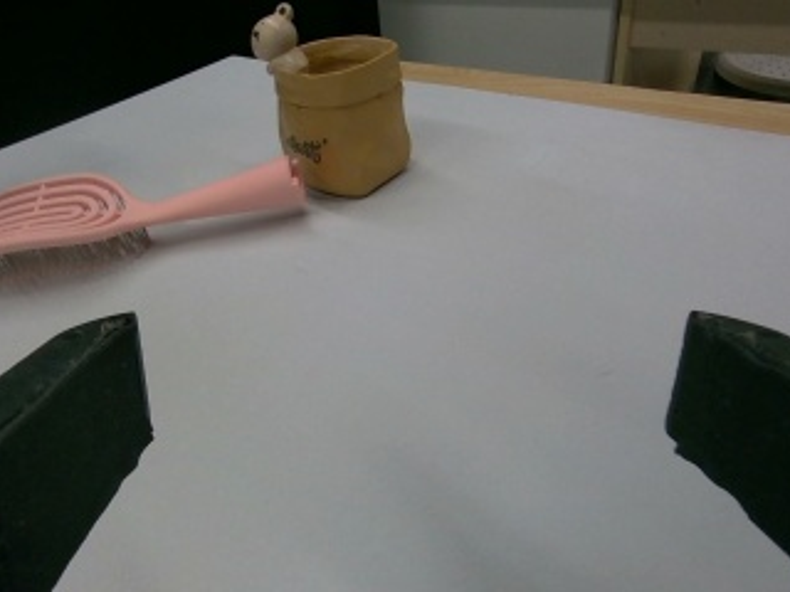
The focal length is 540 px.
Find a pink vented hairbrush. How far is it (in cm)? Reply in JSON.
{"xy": [62, 225], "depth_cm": 30.5}
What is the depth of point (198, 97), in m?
0.564
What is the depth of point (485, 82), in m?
0.501
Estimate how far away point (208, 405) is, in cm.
21.9
